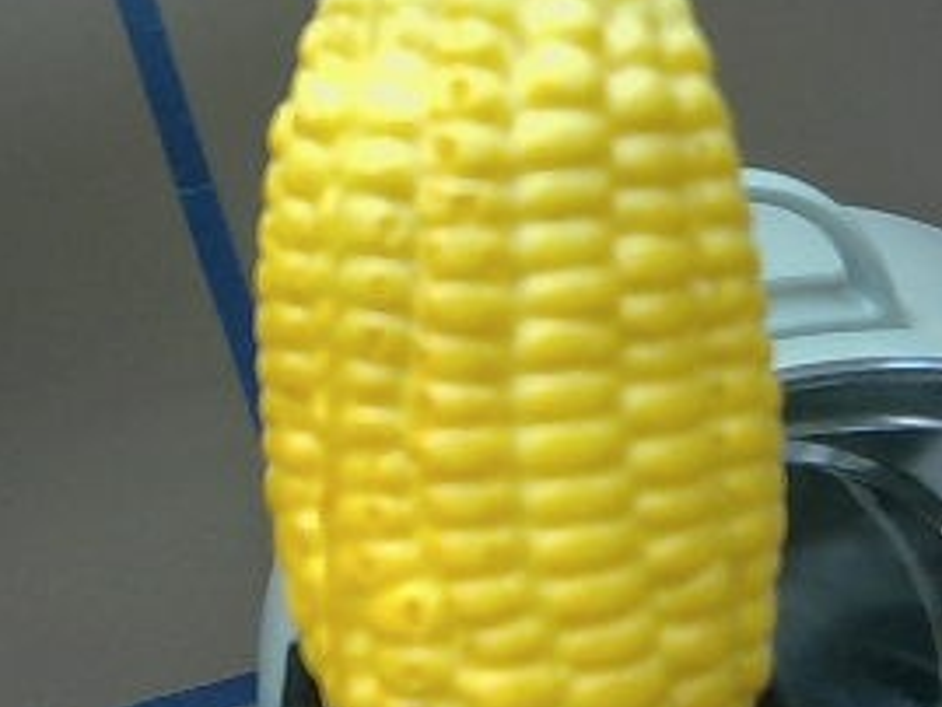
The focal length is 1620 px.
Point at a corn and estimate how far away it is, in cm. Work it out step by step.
Pixel: (520, 400)
Endpoints: (261, 319), (758, 298)
Size in the image = sqrt((758 - 261)**2 + (319 - 298)**2) = 497 px
Actual size ~ 4.1 cm
Distance = focal length * actual size / size in the image = 1620 * 4.1 / 497 = 13.4 cm
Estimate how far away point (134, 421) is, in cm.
43.7
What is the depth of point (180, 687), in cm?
45.3
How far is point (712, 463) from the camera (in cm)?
12.9
